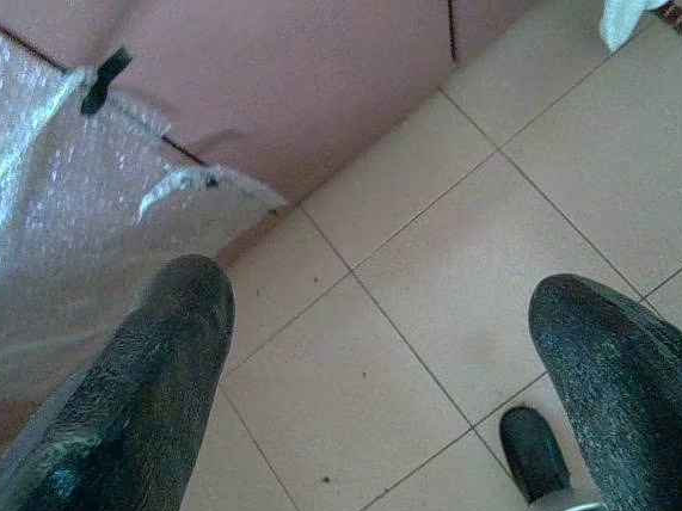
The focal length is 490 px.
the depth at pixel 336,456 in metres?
0.720 m
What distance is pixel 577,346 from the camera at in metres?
0.081 m
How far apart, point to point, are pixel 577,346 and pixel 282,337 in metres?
0.714 m
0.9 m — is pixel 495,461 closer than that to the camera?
Yes
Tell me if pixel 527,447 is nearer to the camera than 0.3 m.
No
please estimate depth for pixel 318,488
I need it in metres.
0.721 m
